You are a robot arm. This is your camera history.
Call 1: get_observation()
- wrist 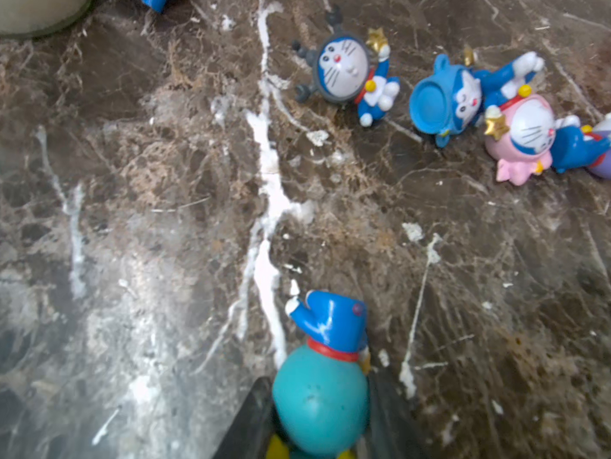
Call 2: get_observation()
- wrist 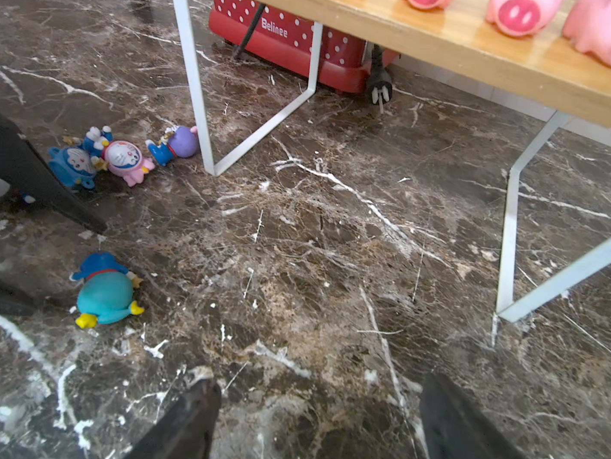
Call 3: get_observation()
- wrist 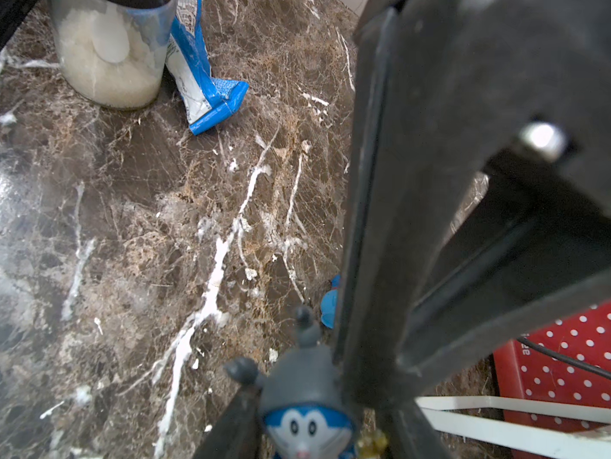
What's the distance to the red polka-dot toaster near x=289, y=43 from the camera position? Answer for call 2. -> 391 millimetres.
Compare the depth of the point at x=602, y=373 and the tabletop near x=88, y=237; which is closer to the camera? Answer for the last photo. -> The tabletop near x=88, y=237.
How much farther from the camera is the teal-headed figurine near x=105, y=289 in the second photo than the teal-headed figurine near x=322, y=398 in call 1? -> 110 millimetres.
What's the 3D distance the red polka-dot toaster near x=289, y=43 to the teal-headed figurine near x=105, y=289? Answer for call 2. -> 354 millimetres.
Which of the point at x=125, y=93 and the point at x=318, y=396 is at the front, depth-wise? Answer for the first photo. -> The point at x=318, y=396.
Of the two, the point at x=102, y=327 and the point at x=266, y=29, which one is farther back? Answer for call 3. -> The point at x=266, y=29.
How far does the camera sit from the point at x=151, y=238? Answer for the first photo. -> 122 millimetres.
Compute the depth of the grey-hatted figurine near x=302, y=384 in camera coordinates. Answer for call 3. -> 79 millimetres.
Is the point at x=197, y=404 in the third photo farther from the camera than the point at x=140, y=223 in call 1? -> Yes.
